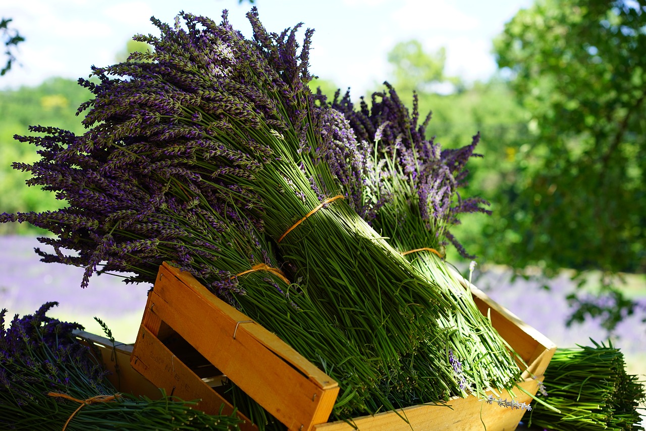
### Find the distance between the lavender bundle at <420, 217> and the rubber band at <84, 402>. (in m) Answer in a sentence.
Taking depth into account, the lavender bundle at <420, 217> and the rubber band at <84, 402> are 0.545 meters apart.

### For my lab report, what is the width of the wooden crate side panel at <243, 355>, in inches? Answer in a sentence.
The true width of the wooden crate side panel at <243, 355> is 2.6 inches.

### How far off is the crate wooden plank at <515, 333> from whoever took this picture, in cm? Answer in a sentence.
The crate wooden plank at <515, 333> has a depth from the camera of 110.9 centimeters.

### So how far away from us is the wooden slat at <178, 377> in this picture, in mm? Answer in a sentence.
In this image, the depth of the wooden slat at <178, 377> is roughly 889 millimeters.

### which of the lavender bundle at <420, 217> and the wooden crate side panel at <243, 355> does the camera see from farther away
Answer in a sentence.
Between the lavender bundle at <420, 217> and the wooden crate side panel at <243, 355>, the one lying at greater depth is the lavender bundle.

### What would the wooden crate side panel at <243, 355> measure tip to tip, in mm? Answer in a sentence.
At full length, the wooden crate side panel at <243, 355> measures close to 243 millimeters.

